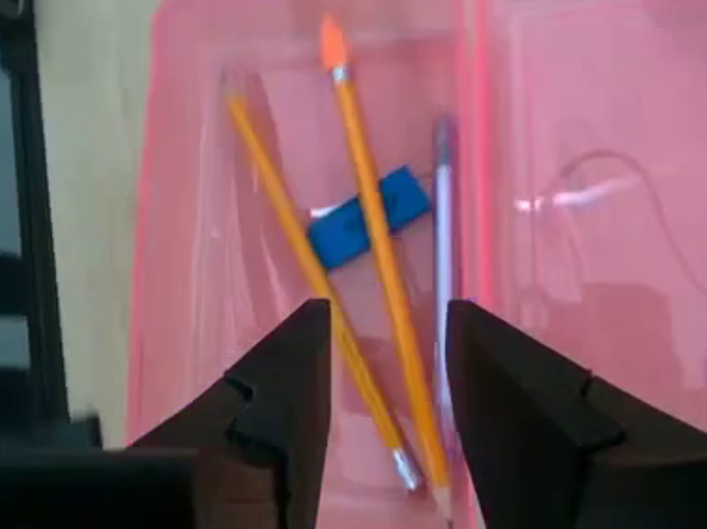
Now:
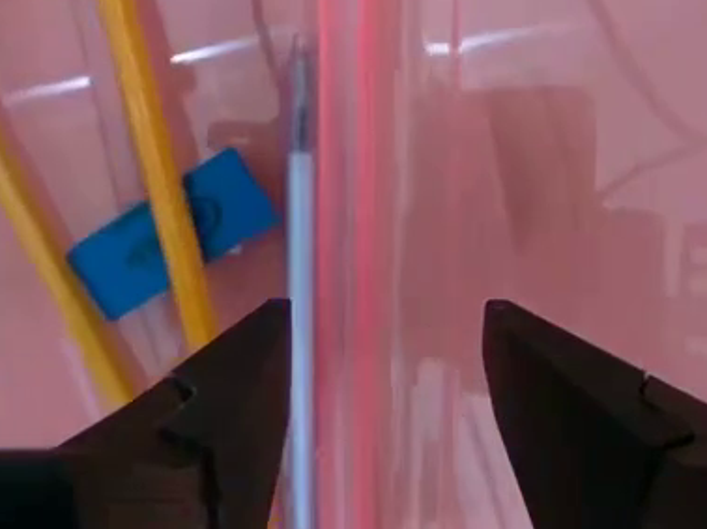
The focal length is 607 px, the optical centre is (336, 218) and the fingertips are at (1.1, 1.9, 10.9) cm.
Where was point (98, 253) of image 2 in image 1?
[324, 226]
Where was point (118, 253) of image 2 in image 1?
[337, 226]
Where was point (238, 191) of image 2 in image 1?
[408, 188]
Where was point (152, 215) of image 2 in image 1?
[360, 204]
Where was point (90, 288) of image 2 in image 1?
[316, 249]
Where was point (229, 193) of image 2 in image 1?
[402, 189]
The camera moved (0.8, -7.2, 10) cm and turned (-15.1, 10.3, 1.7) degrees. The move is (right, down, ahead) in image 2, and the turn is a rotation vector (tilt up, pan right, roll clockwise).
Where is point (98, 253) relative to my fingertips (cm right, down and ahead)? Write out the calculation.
Same point in image 1: (324, 226)
Lens distortion: small
With the camera's turn undone = (324, 226) rotated by (15.1, -10.3, -1.7) degrees = (208, 63)
Shift in y = 63 − 253 = -190 px
Pixels from centre = 63 − 218 = -155 px
Depth = (focal length × move down − pixels from centre × move ahead) / shift = (607 × (-7.2) − (-155) × 10) / (-190) = (-4370.4 − (-1550)) / (-190) = -2820.4 / (-190) = 14.8 cm
Right of the camera = (x − centre x) × depth / focal length = (98 − 336) × 14.8 / 607 = -5.8 cm
Down from the camera = (y − centre y) × depth / focal length = (253 − 218) × 14.8 / 607 = 0.9 cm
From the fingertips = (right, down, depth) − fingertips = (-5.8, 0.9, 14.8) − (1.1, 1.9, 10.9) = (-6.9, -1.0, 3.9) cm
Between the fingers? no
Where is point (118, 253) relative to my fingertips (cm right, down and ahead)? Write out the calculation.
Same point in image 1: (337, 226)
Lens distortion: small
With the camera's turn undone = (337, 226) rotated by (15.1, -10.3, -1.7) degrees = (222, 63)
Shift in y = 63 − 253 = -190 px
Pixels from centre = 63 − 218 = -155 px
Depth = (focal length × move down − pixels from centre × move ahead) / shift = (607 × (-7.2) − (-155) × 10) / (-190) = (-4370.4 − (-1550)) / (-190) = -2820.4 / (-190) = 14.8 cm
Right of the camera = (x − centre x) × depth / focal length = (118 − 336) × 14.8 / 607 = -5.3 cm
Down from the camera = (y − centre y) × depth / focal length = (253 − 218) × 14.8 / 607 = 0.9 cm
From the fingertips = (right, down, depth) − fingertips = (-5.3, 0.9, 14.8) − (1.1, 1.9, 10.9) = (-6.4, -1.0, 3.9) cm
Between the fingers? no
